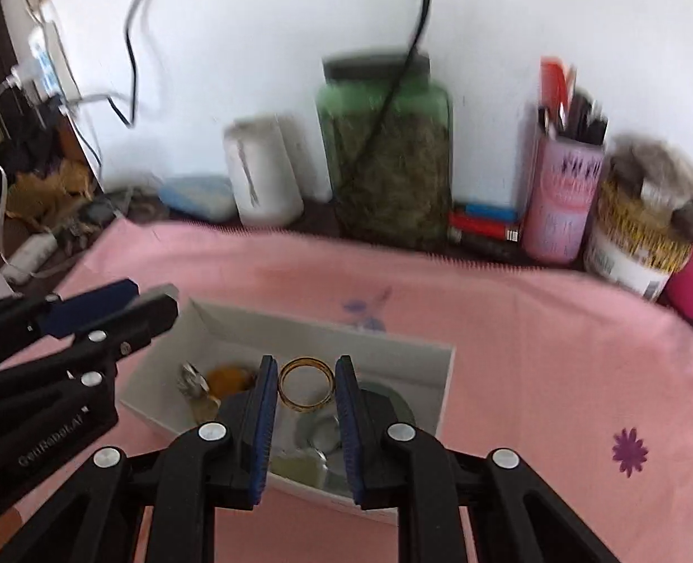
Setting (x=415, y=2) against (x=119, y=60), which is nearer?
(x=415, y=2)

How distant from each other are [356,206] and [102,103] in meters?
0.467

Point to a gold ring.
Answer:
(306, 383)

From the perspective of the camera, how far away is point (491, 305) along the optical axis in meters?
0.247

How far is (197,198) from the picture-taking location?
16.33 inches

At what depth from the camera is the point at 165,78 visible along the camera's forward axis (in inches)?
13.42

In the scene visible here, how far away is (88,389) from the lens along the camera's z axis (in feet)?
0.248

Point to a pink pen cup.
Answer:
(567, 195)

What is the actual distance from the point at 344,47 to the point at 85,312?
0.300 m

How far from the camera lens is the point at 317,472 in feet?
0.524

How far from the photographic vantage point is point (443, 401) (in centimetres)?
15.9

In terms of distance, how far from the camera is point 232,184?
34.6 centimetres

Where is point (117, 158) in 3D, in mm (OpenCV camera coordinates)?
(-394, -220, 477)

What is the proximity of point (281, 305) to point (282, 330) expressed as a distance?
6.4cm

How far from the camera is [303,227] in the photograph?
36.8cm

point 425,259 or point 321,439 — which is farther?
point 425,259

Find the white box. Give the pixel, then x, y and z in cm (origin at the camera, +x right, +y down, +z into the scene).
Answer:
(324,327), at (-1.3, 2.8, 20.3)

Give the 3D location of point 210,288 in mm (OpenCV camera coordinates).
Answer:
(-127, 6, 304)

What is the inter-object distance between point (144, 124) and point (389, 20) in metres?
0.377

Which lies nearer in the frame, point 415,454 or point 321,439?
point 415,454
